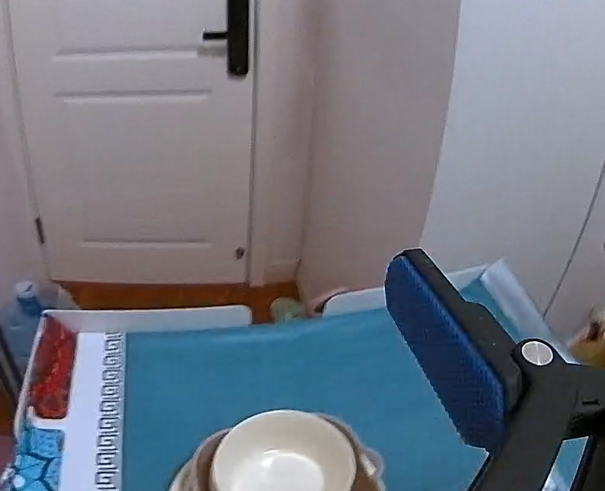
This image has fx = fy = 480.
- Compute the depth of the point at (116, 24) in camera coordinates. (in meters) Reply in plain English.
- Around 1.18 meters.
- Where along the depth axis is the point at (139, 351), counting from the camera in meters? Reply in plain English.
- 0.59 meters.
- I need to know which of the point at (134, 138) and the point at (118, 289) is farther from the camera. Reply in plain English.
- The point at (118, 289), by depth.
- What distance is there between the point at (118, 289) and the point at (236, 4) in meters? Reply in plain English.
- Best guess: 1.13 meters.
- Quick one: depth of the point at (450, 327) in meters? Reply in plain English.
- The depth is 0.09 meters.
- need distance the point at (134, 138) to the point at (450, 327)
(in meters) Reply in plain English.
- The distance is about 1.45 meters.
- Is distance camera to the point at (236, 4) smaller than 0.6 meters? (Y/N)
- N
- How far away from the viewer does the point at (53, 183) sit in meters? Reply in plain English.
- About 1.43 meters.
